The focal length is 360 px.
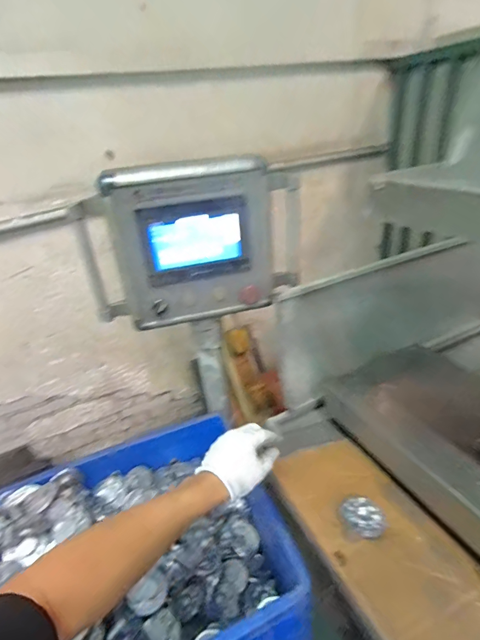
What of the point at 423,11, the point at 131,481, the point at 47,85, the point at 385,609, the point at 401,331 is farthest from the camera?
the point at 423,11

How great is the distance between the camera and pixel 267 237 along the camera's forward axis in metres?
0.72

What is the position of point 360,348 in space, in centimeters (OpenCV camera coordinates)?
(28.8, 6.8, 86.9)

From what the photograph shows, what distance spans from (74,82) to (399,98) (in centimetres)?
128.8

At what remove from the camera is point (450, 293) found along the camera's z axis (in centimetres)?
87.9

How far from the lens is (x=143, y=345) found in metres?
1.51

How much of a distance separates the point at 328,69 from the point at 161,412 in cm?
165.7

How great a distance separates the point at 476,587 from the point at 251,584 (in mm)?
391

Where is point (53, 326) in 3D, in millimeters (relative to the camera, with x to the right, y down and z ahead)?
(-685, 25, 1337)

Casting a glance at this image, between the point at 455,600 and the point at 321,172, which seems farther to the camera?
the point at 321,172

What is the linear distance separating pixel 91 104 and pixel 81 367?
100.5 centimetres

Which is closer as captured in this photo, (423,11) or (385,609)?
(385,609)

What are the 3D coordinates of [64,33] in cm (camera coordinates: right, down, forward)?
(-54.2, -88.7, 112.4)

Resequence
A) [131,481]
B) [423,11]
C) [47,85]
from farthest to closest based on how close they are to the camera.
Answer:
[423,11], [47,85], [131,481]

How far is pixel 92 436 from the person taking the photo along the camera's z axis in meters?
1.65

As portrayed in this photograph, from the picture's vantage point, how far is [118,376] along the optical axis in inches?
61.26

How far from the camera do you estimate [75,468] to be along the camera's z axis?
2.486ft

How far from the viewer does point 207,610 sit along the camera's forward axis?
0.62 meters

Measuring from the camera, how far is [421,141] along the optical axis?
1584 millimetres

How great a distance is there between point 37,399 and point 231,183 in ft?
4.11

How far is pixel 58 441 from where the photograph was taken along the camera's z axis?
5.202 ft

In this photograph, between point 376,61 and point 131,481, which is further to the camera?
point 376,61

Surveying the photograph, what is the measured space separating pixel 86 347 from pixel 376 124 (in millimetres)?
1536
